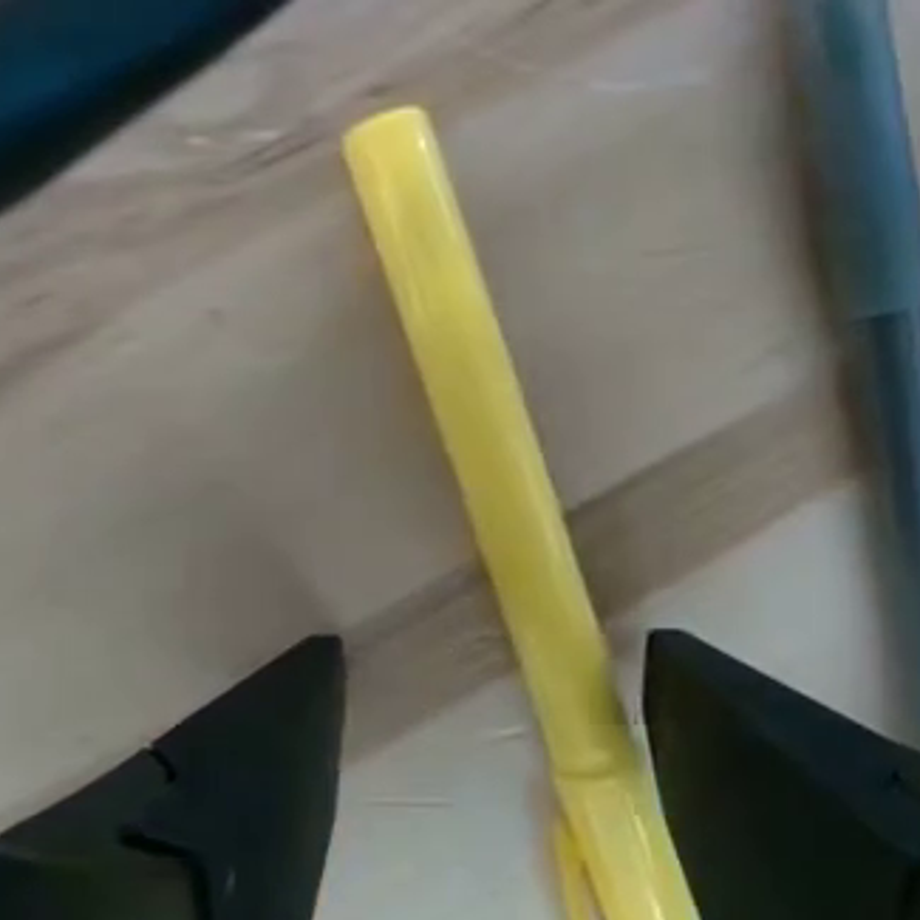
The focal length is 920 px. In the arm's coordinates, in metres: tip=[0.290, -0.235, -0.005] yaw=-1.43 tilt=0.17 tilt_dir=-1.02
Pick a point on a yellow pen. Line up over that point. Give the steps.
Yellow pen: at (479, 454)
Spot straight below the gripper: (492, 667)
Gap right in the picture ≈ -0.003 m
Gap up in the picture ≈ 0.028 m
Picture right, in the arm's axes = (cos(yaw), sin(yaw)) = (cos(-1.43), sin(-1.43)) = (0.140, -0.990)
Picture up, in the arm's axes = (-sin(yaw), cos(yaw)) = (0.990, 0.140)
Move = gap right × picture right + gap up × picture up = -0.003 × (0.140, -0.990) + 0.028 × (0.990, 0.140) = (0.027, 0.007) m
Target = tip + move = (0.290, -0.235) + (0.027, 0.007) = (0.317, -0.228) m
Length of the move = √(0.027² + 0.007²) = 0.028 m
Already lined up (within 0.02 m)? 0.028 ≥ 0.02, so no
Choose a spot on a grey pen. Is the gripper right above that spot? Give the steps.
Grey pen: at (890, 341)
Spot straight below the gripper: (492, 667)
Gap right in the picture ≈ 0.046 m
Gap up in the picture ≈ 0.040 m
Picture right, in the arm's axes = (cos(yaw), sin(yaw)) = (cos(-1.43), sin(-1.43)) = (0.140, -0.990)
Picture up, in the arm's axes = (-sin(yaw), cos(yaw)) = (0.990, 0.140)
Move = gap right × picture right + gap up × picture up = 0.046 × (0.140, -0.990) + 0.040 × (0.990, 0.140) = (0.046, -0.040) m
Target = tip + move = (0.290, -0.235) + (0.046, -0.040) = (0.336, -0.275) m
Length of the move = √(0.046² + (-0.040)²) = 0.061 m
Lined up (within 0.02 m)? 0.061 ≥ 0.02, so no
